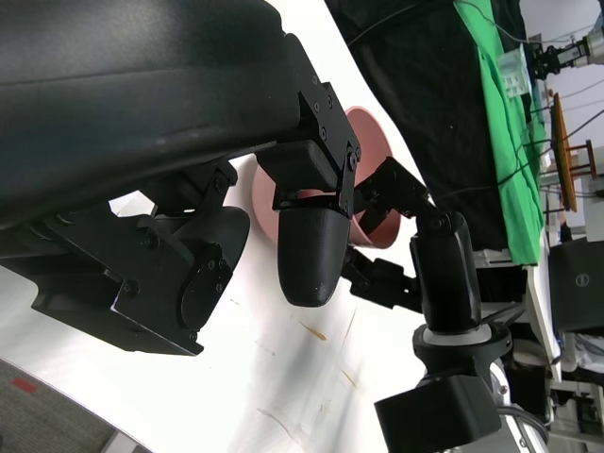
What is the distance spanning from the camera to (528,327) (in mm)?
1630

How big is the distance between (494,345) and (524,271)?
46.64 inches

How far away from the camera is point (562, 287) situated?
1.358m

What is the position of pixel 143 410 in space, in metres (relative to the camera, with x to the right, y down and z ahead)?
(-0.105, 0.118, 0.238)

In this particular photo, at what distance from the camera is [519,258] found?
108.9 centimetres

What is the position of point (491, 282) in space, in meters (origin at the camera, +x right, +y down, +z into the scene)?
(0.667, 0.204, 1.349)

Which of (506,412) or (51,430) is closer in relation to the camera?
(506,412)

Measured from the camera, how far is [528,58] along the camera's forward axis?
3.578ft

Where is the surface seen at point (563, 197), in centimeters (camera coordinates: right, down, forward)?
(76.9, -8.6, 111.0)

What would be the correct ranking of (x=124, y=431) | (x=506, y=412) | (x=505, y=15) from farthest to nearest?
(x=505, y=15)
(x=506, y=412)
(x=124, y=431)

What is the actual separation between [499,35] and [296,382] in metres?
0.977

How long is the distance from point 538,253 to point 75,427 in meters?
1.276

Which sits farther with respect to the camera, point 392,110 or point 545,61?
point 545,61

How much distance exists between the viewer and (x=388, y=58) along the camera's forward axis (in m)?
0.856

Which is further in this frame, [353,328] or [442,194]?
[442,194]

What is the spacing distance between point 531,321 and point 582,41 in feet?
2.876

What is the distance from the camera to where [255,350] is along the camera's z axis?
0.319m

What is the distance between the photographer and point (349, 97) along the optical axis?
1.709 feet

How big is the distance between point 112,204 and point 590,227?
60.60 inches

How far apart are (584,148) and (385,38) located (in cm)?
76.2

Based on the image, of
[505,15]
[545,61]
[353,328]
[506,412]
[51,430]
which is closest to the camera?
[506,412]

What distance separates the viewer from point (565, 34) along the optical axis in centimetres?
158.4

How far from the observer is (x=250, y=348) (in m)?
0.315
